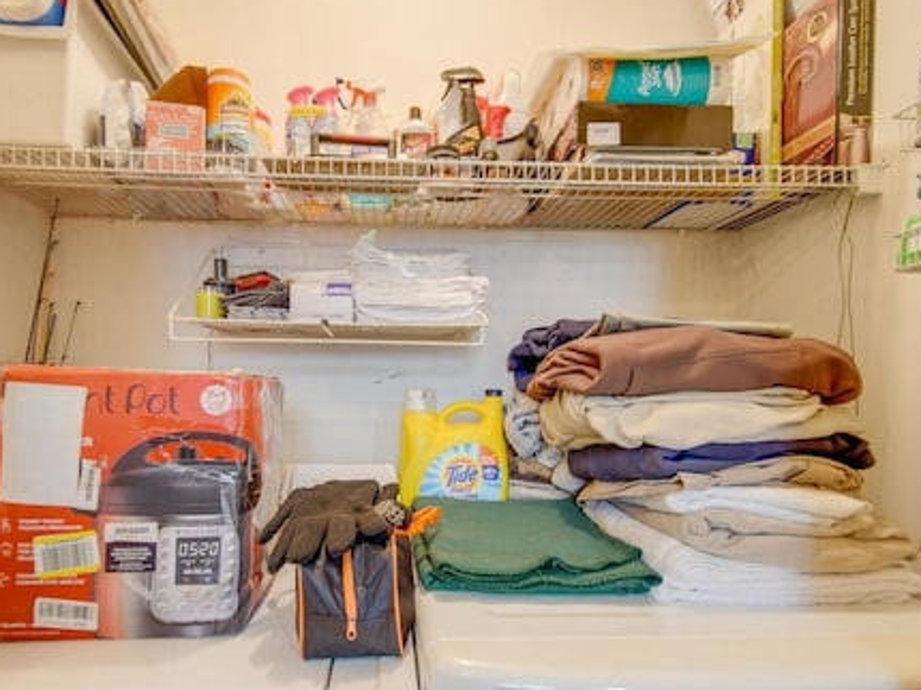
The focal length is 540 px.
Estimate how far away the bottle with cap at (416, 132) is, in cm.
112.9
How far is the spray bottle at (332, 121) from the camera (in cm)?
113.0
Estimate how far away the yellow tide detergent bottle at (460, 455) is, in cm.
121.1
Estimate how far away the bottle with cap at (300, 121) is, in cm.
111.1
